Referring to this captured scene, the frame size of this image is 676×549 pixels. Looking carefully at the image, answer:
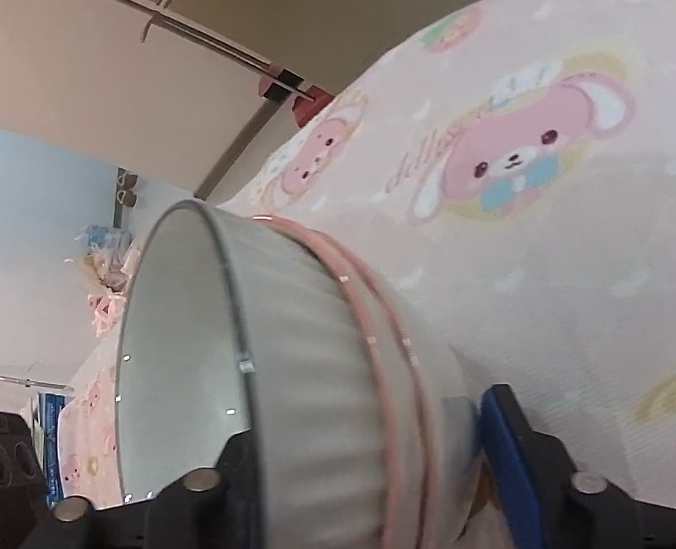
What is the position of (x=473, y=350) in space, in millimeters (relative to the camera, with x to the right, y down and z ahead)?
(43, 24, 141)

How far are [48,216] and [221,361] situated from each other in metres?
3.131

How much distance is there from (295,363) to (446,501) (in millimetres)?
48

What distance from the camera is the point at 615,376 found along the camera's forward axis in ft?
0.346

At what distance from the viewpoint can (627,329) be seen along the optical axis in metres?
0.106

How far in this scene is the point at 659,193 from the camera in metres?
0.105

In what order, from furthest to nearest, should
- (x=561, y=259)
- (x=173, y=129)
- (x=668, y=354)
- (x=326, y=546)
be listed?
1. (x=173, y=129)
2. (x=561, y=259)
3. (x=668, y=354)
4. (x=326, y=546)

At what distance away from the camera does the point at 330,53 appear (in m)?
1.043

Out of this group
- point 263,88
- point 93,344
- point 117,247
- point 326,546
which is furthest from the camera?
point 117,247

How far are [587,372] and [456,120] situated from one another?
105mm

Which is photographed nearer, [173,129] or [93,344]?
[173,129]

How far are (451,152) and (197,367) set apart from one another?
0.122 metres

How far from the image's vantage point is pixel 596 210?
119mm

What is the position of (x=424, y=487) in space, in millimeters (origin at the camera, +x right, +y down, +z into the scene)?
(17, 43, 83)

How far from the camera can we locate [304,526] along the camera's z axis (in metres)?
0.065

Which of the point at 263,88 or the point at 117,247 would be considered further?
the point at 117,247

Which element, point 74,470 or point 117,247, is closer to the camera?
point 74,470

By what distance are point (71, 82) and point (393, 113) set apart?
63.05 inches

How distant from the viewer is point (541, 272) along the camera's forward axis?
12.9 cm

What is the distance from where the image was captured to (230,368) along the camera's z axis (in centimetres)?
16.0

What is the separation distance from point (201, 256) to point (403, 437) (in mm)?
82

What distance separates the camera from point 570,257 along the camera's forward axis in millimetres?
123

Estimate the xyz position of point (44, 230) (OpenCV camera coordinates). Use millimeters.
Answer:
(-1936, -281, 2545)
